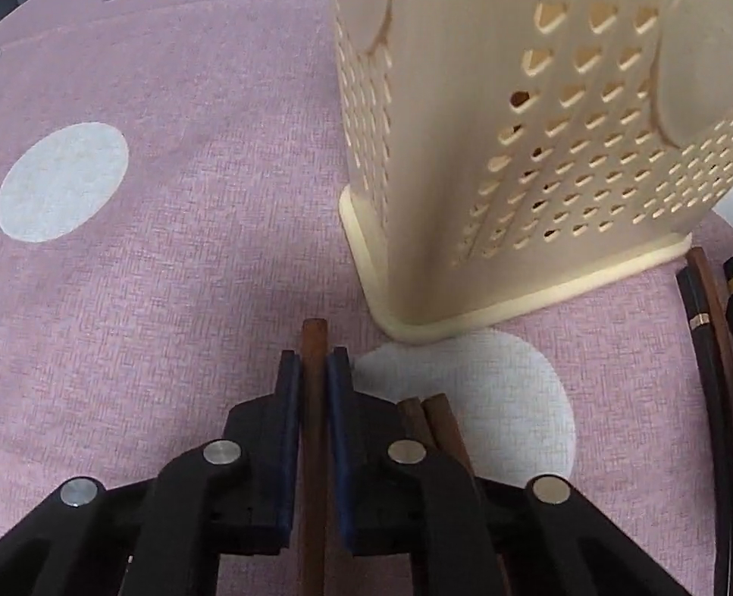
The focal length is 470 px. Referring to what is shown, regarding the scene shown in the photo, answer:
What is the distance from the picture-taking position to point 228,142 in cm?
17.0

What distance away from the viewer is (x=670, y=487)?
0.373ft

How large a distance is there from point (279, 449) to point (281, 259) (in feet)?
0.25

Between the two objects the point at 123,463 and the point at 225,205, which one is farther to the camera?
the point at 225,205

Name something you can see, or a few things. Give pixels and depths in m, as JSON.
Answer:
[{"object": "brown wooden chopstick", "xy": [311, 342], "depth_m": 0.128}, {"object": "cream perforated utensil holder", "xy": [541, 38], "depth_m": 0.050}, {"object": "pink dotted tablecloth", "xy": [161, 266], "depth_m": 0.145}]

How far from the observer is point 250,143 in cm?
17.0

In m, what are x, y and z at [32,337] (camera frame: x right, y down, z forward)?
(-0.114, 0.017, 0.131)

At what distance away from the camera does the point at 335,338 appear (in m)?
0.14

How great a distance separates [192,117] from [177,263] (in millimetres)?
74

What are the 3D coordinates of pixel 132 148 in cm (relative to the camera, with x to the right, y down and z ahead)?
(-9.8, -6.2, 17.0)

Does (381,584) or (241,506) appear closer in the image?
(241,506)

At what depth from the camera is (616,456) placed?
0.12 m

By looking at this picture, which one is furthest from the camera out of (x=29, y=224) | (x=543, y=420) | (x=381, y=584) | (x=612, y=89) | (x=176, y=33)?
(x=176, y=33)

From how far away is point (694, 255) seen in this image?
14.5 centimetres

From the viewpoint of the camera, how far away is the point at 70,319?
13.4 cm

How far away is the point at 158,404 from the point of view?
0.408 feet

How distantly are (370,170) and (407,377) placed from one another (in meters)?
0.06
